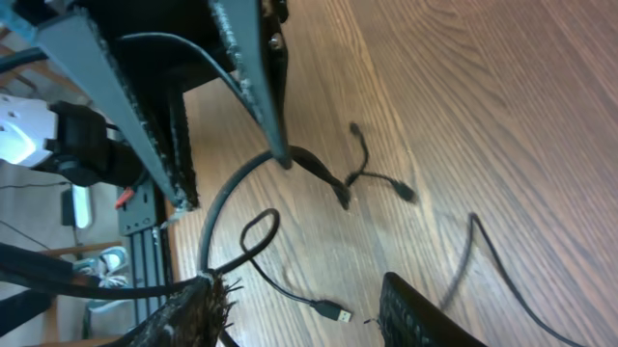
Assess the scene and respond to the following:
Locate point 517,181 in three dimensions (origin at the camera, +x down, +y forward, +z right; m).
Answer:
(0.011, 0.341, 0.231)

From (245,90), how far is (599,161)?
1.275 feet

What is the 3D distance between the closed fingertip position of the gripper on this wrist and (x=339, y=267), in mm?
296

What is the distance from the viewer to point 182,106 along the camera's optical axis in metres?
0.159

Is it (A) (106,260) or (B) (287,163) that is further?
(A) (106,260)

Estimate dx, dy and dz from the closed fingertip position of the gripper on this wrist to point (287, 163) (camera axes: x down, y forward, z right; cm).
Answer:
(-3.8, 2.1, -0.7)

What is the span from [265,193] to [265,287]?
12.4 centimetres

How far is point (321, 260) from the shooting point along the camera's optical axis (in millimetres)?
386

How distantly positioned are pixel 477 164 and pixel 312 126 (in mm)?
212

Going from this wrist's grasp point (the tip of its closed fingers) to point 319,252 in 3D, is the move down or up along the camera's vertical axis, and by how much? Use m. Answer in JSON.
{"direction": "down", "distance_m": 0.065}

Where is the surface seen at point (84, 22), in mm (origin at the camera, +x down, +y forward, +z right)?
(-51, 105, -75)

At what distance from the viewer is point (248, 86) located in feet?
0.353

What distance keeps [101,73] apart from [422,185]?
0.340 m

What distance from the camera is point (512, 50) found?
37.9cm

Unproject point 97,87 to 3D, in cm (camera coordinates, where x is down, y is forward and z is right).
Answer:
(-2.9, 10.8, -7.3)

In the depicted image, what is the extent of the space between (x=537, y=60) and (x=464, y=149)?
137mm

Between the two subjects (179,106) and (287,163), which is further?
(179,106)

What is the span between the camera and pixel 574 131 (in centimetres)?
33.6

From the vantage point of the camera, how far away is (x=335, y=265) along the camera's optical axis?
1.243ft

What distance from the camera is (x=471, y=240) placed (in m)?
0.340

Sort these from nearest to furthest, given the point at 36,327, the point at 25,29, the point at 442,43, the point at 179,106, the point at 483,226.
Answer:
the point at 25,29
the point at 179,106
the point at 483,226
the point at 442,43
the point at 36,327

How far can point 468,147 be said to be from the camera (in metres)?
0.366

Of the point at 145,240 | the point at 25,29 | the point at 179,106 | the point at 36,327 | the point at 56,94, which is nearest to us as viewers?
the point at 25,29

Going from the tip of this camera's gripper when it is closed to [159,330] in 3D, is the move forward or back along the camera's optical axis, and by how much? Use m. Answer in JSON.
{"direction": "back", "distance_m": 0.034}

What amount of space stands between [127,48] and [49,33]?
27mm

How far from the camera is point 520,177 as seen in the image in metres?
0.341

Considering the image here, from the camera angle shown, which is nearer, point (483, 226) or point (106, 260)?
point (483, 226)
